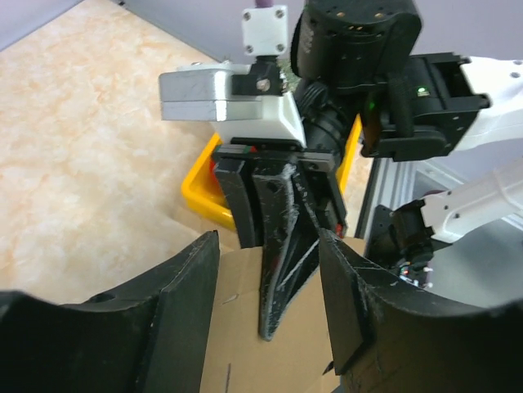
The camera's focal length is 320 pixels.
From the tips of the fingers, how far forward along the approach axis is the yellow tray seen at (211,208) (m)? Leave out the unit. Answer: 0.209
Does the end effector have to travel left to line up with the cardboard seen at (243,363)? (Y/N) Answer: Y
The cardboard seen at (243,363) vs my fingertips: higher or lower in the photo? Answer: lower
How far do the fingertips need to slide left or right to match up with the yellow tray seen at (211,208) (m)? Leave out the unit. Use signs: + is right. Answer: -0.083
